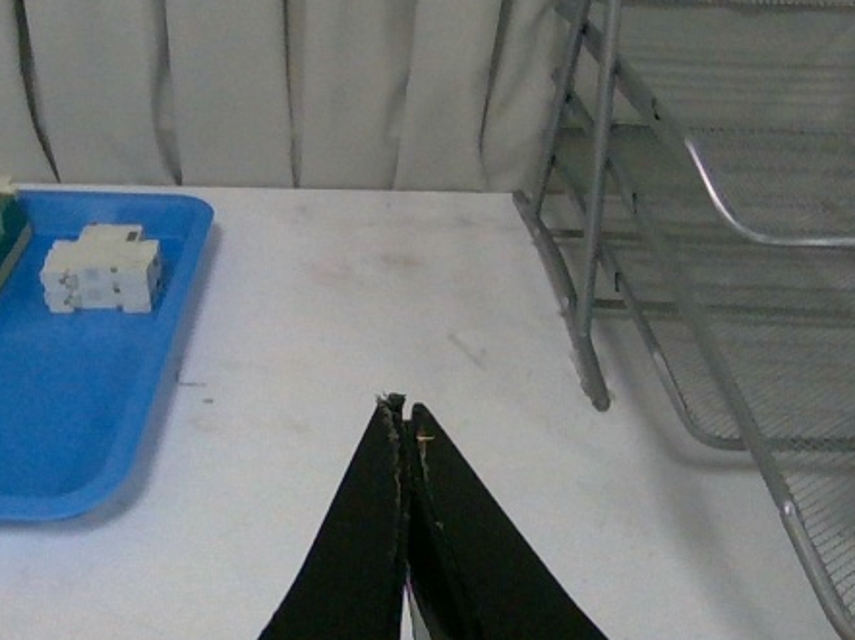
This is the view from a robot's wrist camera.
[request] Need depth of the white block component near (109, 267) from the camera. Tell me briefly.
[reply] The camera is 21.4 in from the white block component near (109, 267).
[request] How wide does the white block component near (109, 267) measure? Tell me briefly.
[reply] 3.2 in, roughly.
